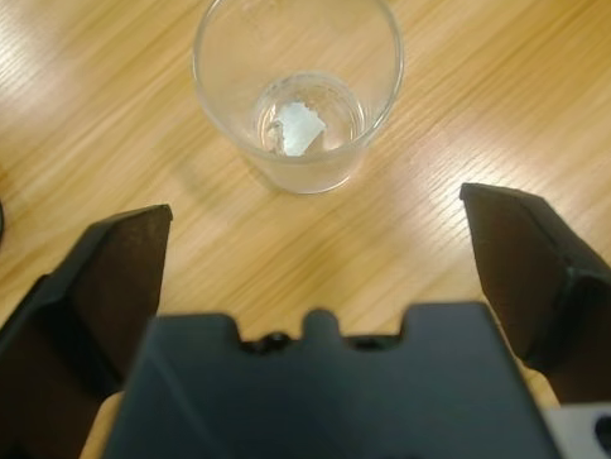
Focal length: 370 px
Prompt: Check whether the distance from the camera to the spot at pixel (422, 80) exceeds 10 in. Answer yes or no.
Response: No.

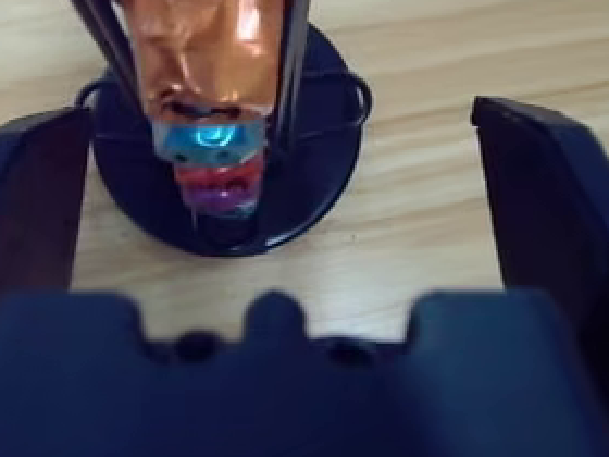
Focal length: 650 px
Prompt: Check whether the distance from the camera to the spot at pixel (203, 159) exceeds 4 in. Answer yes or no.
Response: Yes.

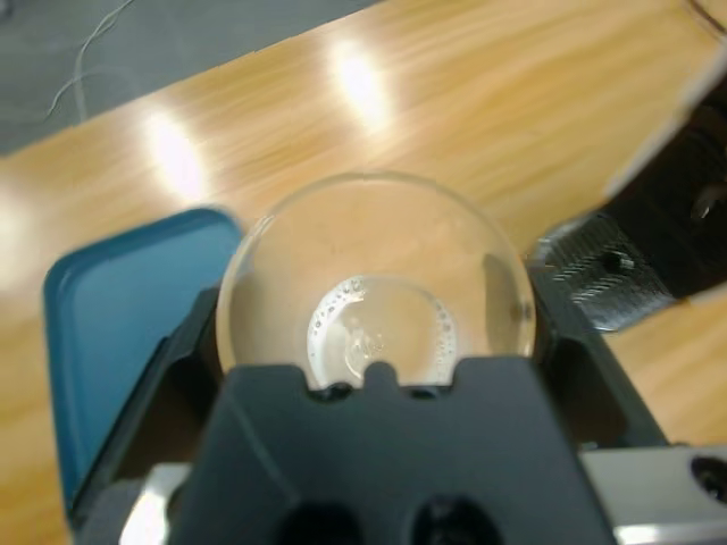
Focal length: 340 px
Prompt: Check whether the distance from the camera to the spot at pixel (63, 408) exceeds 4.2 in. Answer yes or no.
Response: Yes.

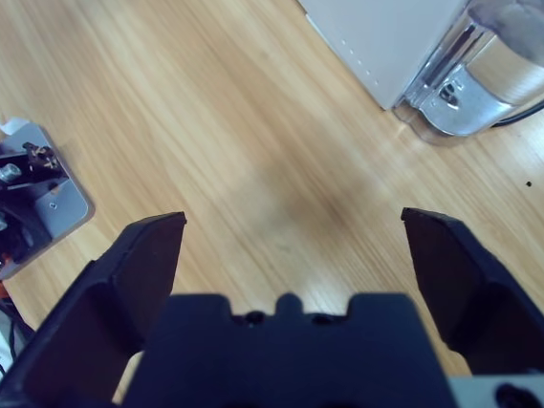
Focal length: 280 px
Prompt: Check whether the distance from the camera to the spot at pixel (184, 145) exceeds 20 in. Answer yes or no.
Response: No.

